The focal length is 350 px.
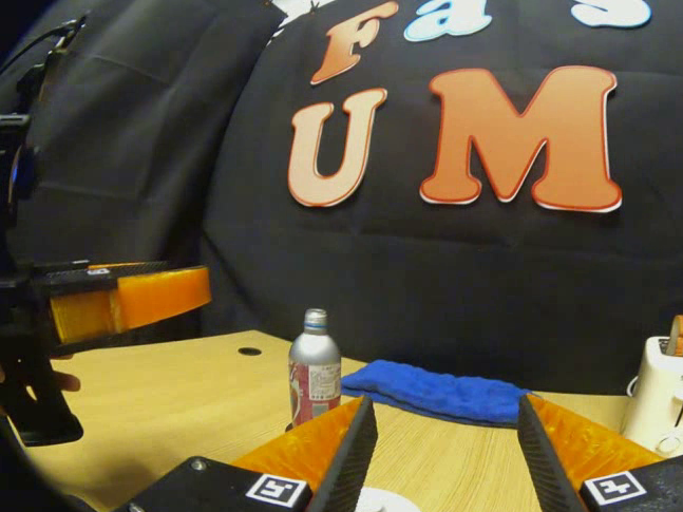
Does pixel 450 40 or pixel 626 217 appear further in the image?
pixel 450 40

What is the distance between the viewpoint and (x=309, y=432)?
0.116 meters

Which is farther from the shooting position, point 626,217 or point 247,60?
point 247,60

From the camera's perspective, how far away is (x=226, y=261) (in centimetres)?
104.8

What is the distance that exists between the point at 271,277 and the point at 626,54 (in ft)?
3.356

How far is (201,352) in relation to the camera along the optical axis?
72.9 cm

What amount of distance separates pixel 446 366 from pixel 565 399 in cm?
25.0

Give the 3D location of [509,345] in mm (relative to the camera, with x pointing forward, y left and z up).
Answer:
(542, -298, -191)

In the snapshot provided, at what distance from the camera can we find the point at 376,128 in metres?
0.728

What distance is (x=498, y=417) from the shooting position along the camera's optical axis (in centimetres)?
41.4

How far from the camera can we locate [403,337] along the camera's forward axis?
2.216 ft

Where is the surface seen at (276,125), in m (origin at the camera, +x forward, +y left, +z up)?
(0.976, 0.228, 0.450)

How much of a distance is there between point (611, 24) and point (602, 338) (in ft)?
2.398

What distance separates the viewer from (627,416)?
0.964 feet

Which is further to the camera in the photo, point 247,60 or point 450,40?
point 247,60

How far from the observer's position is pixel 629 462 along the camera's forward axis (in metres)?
0.056

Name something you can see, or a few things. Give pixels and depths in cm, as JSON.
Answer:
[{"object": "bottle", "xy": [315, 380], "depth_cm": 35.3}, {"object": "white toaster", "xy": [677, 382], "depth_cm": 20.0}, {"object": "blue cloth", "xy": [433, 393], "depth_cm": 50.8}, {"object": "wooden table", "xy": [186, 403], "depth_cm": 47.1}]

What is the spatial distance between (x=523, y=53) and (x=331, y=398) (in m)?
0.764
